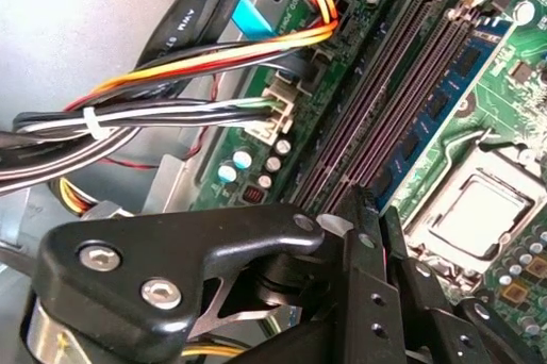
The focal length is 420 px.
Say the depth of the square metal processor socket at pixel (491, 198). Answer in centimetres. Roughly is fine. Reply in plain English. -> I'd estimate 19 cm.
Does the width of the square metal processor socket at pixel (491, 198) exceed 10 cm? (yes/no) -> no
